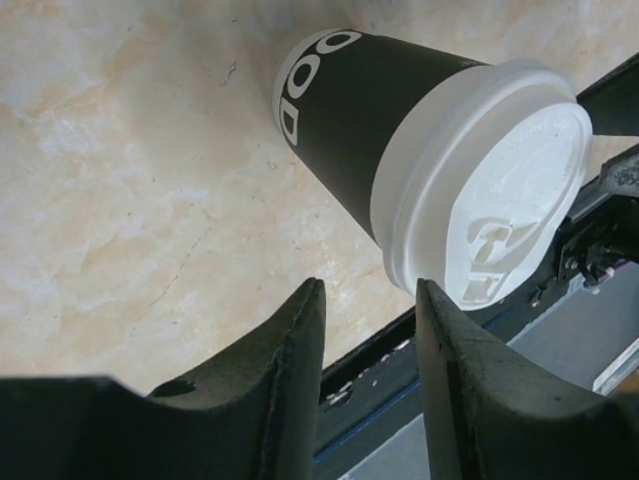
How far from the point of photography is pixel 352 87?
18.2cm

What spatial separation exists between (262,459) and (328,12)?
0.206m

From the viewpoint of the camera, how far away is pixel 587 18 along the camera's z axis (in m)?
0.322

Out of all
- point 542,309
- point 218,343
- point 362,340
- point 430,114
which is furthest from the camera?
point 542,309

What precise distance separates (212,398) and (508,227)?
0.416ft

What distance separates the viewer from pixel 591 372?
0.764 m

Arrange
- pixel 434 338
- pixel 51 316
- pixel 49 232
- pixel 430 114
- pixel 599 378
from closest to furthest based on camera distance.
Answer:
pixel 434 338 < pixel 430 114 < pixel 49 232 < pixel 51 316 < pixel 599 378

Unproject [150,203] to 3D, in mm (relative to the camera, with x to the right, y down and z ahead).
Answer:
(-74, -16, 231)

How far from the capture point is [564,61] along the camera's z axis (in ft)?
1.093

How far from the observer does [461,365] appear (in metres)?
0.082

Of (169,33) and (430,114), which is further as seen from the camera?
(169,33)

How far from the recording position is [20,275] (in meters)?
0.218

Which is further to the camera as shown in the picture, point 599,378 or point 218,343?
point 599,378

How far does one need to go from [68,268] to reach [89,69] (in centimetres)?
8.6

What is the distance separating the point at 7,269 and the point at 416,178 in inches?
6.69

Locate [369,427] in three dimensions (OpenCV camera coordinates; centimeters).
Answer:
(4.5, 16.4, 44.6)

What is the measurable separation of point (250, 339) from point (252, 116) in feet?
0.506

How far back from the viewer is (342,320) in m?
0.353

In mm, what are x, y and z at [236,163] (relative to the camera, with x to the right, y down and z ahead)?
(-38, -36, 242)

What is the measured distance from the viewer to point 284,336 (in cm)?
10.0

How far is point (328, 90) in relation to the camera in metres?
0.192

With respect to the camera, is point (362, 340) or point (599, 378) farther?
point (599, 378)

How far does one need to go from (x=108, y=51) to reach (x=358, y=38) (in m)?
0.095
